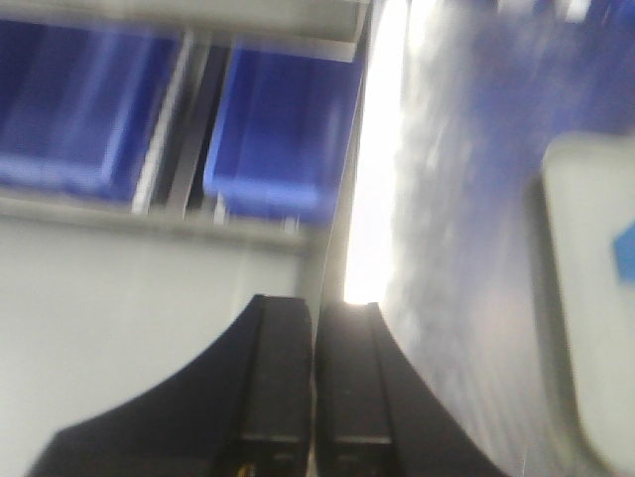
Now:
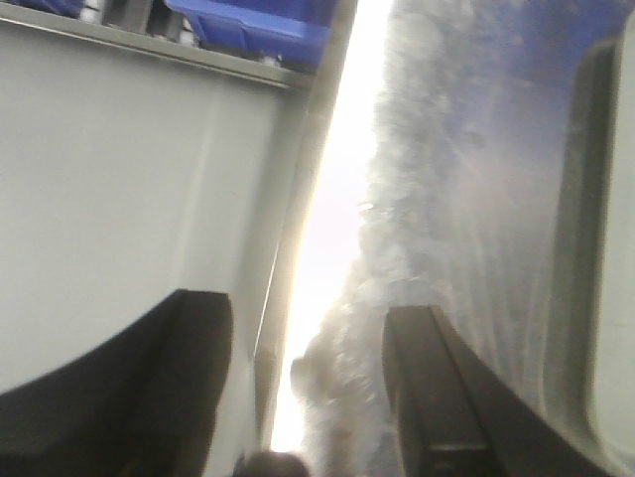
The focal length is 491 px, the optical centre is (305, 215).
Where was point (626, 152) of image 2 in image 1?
[566, 251]
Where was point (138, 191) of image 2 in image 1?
[172, 354]
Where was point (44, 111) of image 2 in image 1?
[92, 288]
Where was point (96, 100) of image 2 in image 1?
[139, 275]
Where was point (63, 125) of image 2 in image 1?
[108, 299]
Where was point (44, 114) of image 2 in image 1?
[92, 290]
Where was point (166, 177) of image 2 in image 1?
[198, 339]
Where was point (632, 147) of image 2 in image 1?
[570, 248]
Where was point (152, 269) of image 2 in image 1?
hidden
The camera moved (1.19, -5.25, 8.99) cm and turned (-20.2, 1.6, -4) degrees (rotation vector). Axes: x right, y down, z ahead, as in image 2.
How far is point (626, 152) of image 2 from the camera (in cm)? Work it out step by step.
Same point in image 1: (566, 251)
Lens distortion: small
Without the rotation = (566, 251) rotated by (20.2, -1.6, 4) degrees = (559, 94)
Parallax in x = 559 - 626 = -67 px
Pixels from centre = 559 - 305 = 254 px
Depth = (focal length · move right - pixels from centre · move ahead) / parallax = (491 · 1.19 - 254 · 8.99) / (-67) = (584.29 - 2283.46) / (-67) = -1699.17 / (-67) = 25.4 cm
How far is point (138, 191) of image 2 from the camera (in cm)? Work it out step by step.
Same point in image 1: (172, 354)
Lens distortion: small
Without the rotation = (172, 354) rotated by (20.2, -1.6, 4) degrees = (158, 168)
Parallax in y = 168 - 191 = -23 px
Pixels from centre = 168 - 215 = -47 px
Depth = (focal length · move down - pixels from centre · move ahead) / parallax = (491 · (-5.25) - (-47) · 8.99) / (-23) = (-2577.75 - (-422.53)) / (-23) = -2155.22 / (-23) = 93.7 cm
